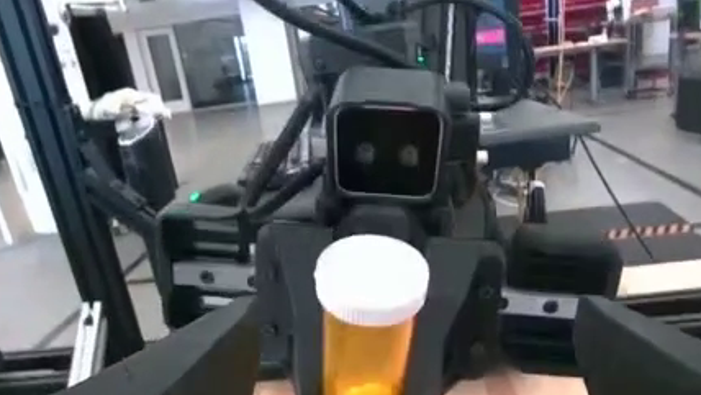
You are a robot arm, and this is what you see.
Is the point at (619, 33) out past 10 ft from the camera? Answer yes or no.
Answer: Yes.
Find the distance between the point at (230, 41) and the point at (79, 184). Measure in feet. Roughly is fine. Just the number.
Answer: 15
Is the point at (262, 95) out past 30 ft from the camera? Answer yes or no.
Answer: No.
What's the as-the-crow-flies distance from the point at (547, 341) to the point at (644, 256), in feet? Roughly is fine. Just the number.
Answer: 9
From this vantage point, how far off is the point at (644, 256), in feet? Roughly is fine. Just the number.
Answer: 8
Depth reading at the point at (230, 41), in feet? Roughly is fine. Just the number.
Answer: 16
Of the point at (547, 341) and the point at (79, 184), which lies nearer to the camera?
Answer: point at (547, 341)
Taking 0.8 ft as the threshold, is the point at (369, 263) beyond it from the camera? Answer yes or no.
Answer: No.
